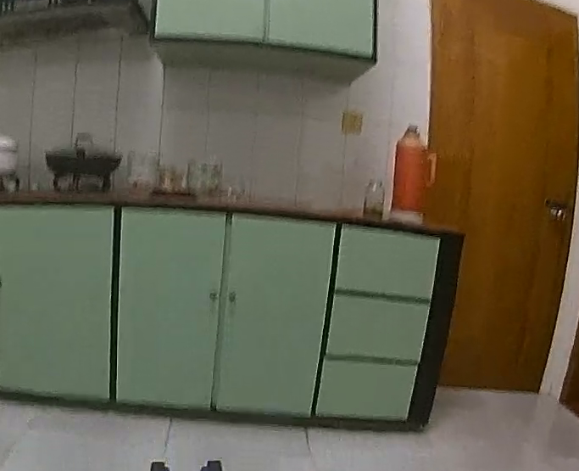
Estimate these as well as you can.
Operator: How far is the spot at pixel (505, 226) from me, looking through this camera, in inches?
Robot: 95.5 in
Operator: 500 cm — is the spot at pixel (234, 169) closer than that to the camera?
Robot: Yes
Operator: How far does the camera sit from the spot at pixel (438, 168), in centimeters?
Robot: 234.8 cm
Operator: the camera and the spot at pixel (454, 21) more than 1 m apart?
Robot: Yes
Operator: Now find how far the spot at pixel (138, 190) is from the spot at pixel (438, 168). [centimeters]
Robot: 135.3 cm
